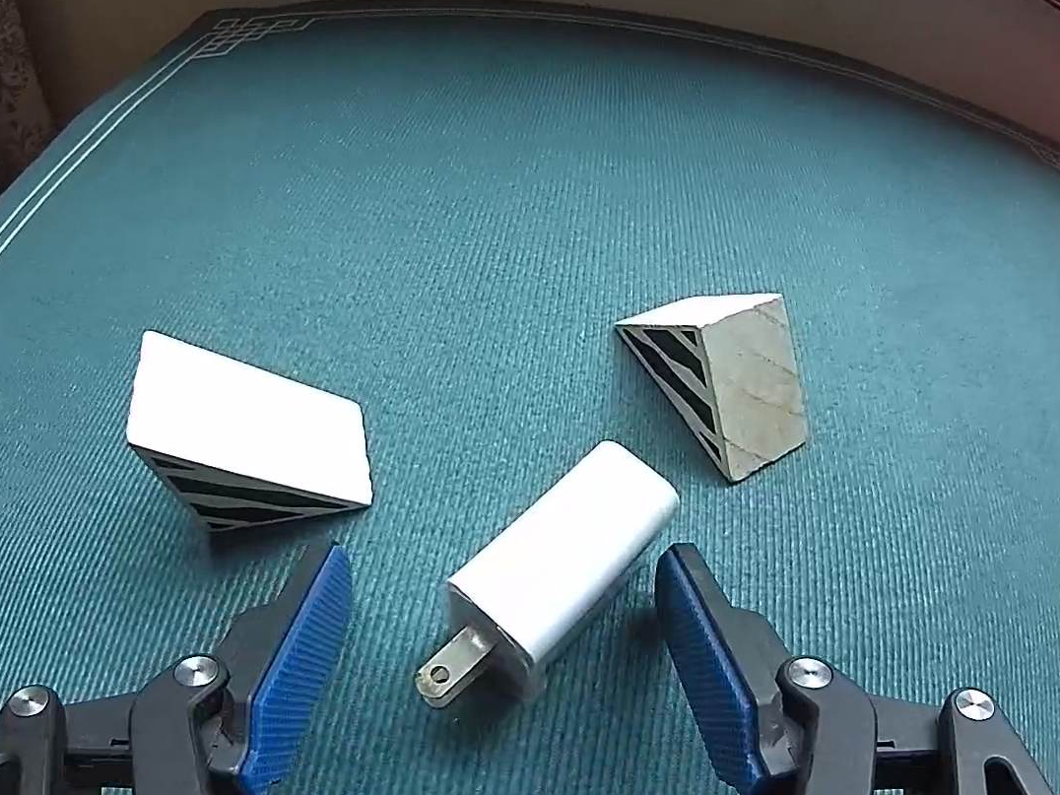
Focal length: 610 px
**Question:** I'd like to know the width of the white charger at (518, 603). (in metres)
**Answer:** 0.022 m.

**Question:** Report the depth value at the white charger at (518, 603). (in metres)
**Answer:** 0.095 m.

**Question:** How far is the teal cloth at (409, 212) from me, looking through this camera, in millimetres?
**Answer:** 207 mm.

